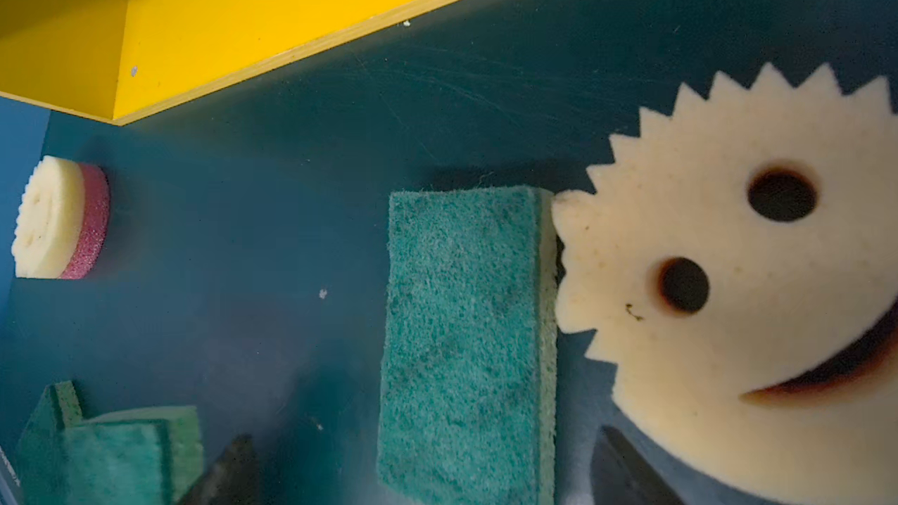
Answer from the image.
To reach the toothed smiley sponge at (821, 283), which vertical direction in the picture must the pink-backed round sponge at (94, 180) travel?
down
Which way does the pink-backed round sponge at (94, 180) need to move relative to the camera to reach the toothed smiley sponge at (821, 283), farther or closer?
closer
I need the toothed smiley sponge at (821, 283) at the pink-backed round sponge at (94, 180). Do I move it left or right in the picture?
left
